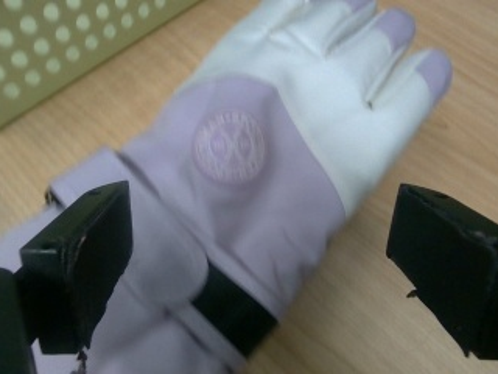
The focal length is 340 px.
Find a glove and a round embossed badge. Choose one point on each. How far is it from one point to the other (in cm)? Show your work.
Glove: at (280, 133), depth ≈ 13.5 cm
Round embossed badge: at (231, 144), depth ≈ 12.6 cm
Difference in the image plane ≈ 2.1 cm
Depth difference = 13.5 − 12.6 = 0.9 cm
Straight-line distance = √(difference in the image plane² + depth difference²) = √(2.1² + 0.9²) = 2.3 cm
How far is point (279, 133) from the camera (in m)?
0.135
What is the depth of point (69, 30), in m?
0.210
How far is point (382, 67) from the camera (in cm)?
15.2
